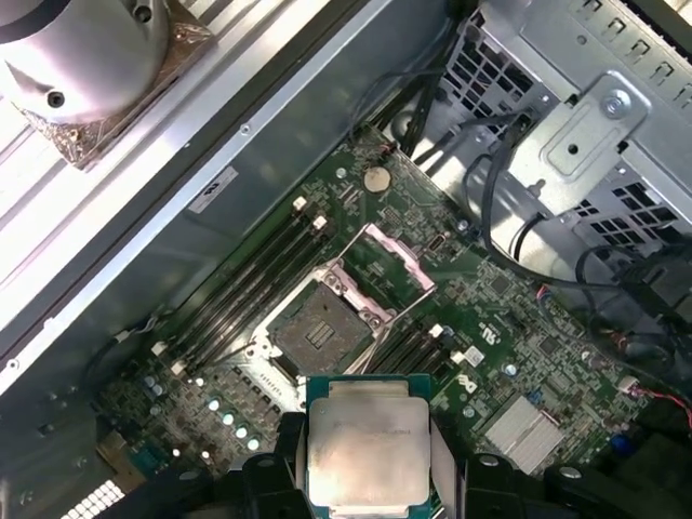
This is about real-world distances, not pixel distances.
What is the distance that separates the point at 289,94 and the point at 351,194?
0.15 meters

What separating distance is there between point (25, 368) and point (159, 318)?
0.14 metres

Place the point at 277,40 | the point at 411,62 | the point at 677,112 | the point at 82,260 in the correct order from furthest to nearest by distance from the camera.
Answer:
the point at 277,40, the point at 411,62, the point at 677,112, the point at 82,260

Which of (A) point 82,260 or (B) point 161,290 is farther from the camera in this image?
(B) point 161,290

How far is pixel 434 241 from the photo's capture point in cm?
31.5

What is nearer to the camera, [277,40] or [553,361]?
[553,361]

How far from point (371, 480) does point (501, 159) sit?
7.70 inches

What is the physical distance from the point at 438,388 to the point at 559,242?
0.15m

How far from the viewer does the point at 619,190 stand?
0.893ft

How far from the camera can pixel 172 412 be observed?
0.32 m

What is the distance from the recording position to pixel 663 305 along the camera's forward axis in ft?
0.84

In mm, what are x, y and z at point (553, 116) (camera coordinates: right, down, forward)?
(122, -86, 247)

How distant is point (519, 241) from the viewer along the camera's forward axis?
0.33m

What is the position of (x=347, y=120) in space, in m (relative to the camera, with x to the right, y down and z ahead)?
(0.003, -0.103, 0.307)

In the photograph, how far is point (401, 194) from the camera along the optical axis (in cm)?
32.8

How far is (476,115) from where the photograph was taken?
332 mm

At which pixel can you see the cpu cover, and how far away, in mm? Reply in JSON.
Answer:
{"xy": [408, 261], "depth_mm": 325}

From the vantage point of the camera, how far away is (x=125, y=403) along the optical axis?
1.059 feet
